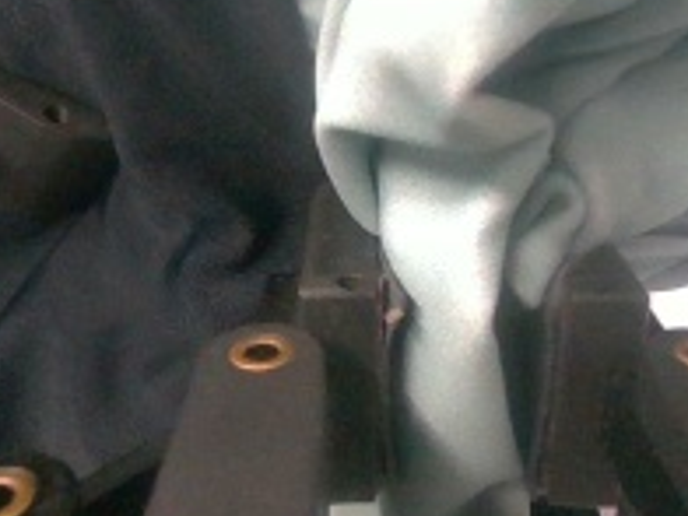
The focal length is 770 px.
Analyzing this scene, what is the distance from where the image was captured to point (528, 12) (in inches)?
2.38

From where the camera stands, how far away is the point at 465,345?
0.07 metres

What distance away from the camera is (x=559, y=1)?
0.06 metres

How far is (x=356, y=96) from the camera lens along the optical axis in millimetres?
66

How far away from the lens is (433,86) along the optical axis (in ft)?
0.21

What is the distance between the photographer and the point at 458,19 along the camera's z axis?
62 mm

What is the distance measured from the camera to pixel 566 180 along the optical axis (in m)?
0.07

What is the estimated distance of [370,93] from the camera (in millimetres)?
65

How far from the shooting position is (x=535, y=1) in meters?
0.06
